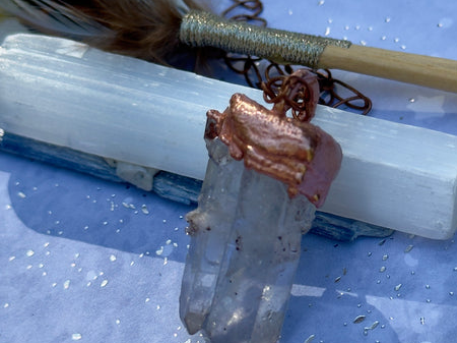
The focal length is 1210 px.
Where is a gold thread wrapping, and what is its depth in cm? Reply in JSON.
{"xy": [254, 39], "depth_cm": 22.2}
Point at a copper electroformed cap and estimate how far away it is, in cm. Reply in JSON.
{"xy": [281, 137], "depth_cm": 18.6}
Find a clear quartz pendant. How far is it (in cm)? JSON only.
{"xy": [253, 221], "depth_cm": 19.2}
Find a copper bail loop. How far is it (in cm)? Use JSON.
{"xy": [295, 95], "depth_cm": 19.5}
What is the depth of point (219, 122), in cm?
19.4
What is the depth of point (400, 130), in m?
0.205
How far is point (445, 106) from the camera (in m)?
0.224
